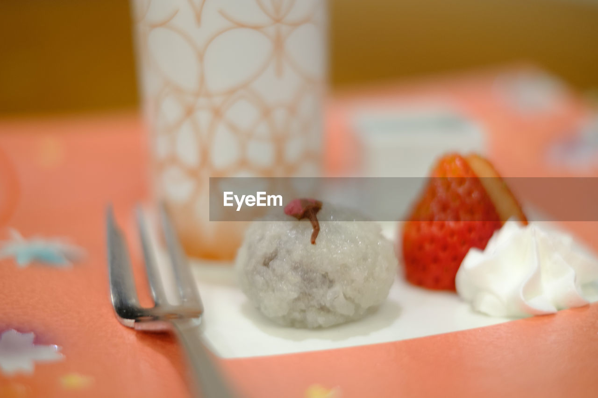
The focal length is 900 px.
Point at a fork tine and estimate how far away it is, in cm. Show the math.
Position in the image: (120, 271)
Opposite edges: (109, 205), (128, 325)
Span in pixels = √((128 - 109)² + (325 - 205)²) = 121 px
Physical span ≈ 3.2 cm
Distance = focal length × physical span / span in pixels = 900 × 3.2 / 121 = 23.8 cm
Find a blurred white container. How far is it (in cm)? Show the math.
Position in the image: (410, 148)
Opposite edges: (360, 174), (467, 118)
Span in pixels = √((467 - 360)² + (174 - 118)²) = 121 px
Physical span ≈ 4.5 cm
Distance = focal length × physical span / span in pixels = 900 × 4.5 / 121 = 33.5 cm
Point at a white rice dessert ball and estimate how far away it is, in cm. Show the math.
Position in the image: (315, 268)
Opposite edges: (236, 270), (396, 264)
Span in pixels = √((396 - 236)² + (270 - 264)²) = 160 px
Physical span ≈ 4.1 cm
Distance = focal length × physical span / span in pixels = 900 × 4.1 / 160 = 23.1 cm
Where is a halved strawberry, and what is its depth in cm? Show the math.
Position in the image: (454, 219)
Opposite edges: (413, 283), (489, 165)
Span in pixels = √((489 - 413)² + (283 - 165)²) = 140 px
Physical span ≈ 3.9 cm
Distance = focal length × physical span / span in pixels = 900 × 3.9 / 140 = 25.1 cm
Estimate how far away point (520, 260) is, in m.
0.240
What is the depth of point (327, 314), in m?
0.226
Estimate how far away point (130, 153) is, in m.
0.374
